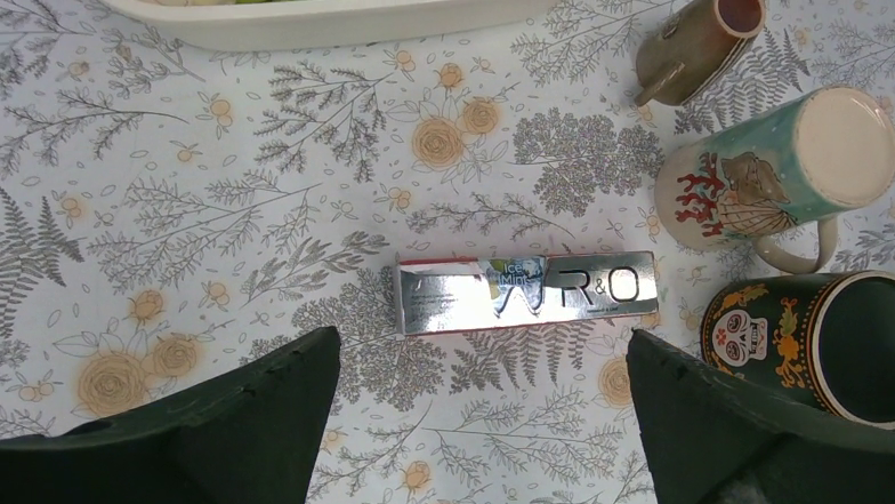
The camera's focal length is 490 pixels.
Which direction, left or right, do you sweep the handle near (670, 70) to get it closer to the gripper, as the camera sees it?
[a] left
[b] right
a
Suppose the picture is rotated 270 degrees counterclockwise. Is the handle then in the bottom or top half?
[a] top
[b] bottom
b
